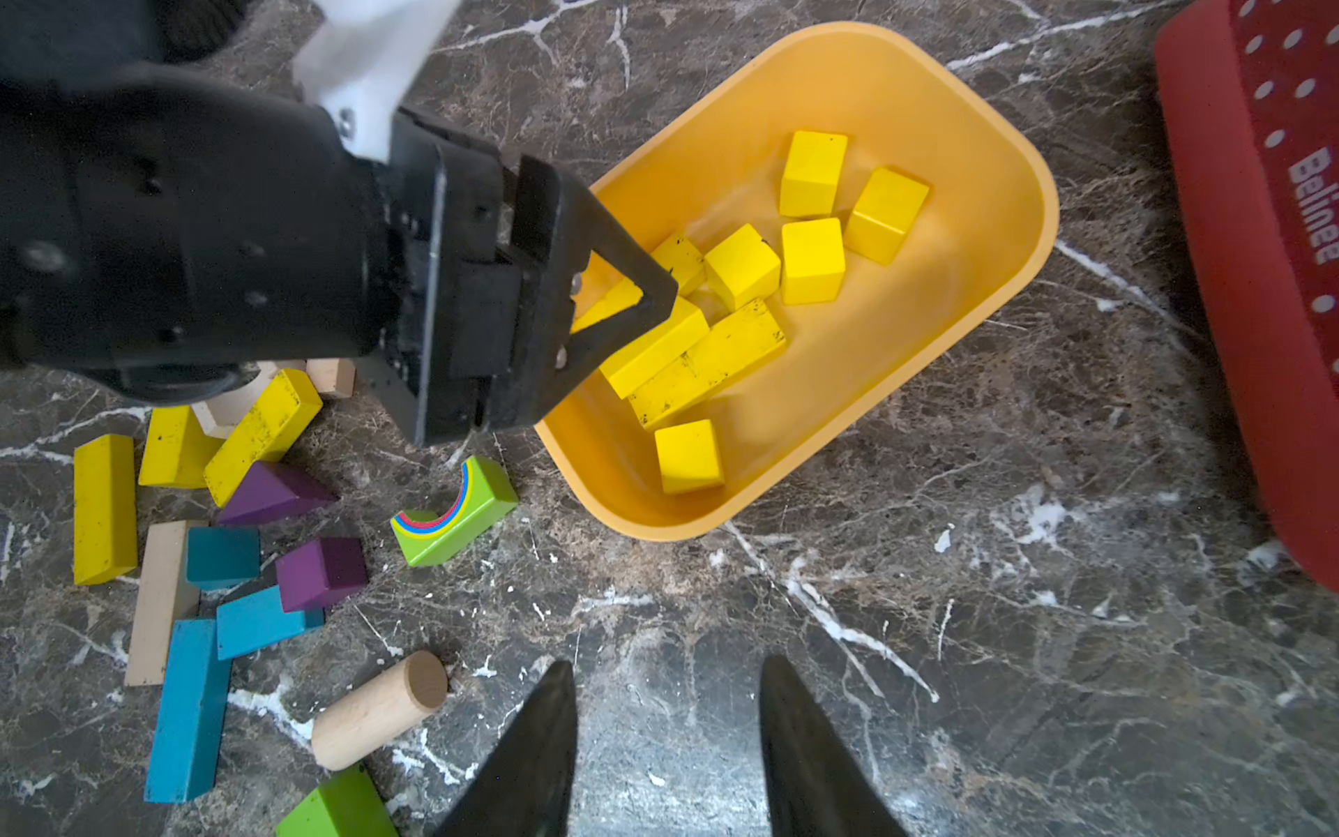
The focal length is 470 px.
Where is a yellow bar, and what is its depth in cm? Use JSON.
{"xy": [267, 431], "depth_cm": 29.3}
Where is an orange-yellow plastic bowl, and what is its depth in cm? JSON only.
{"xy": [848, 79], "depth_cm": 24.7}
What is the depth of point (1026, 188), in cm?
20.7
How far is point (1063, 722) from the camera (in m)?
0.211
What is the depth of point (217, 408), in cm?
30.0
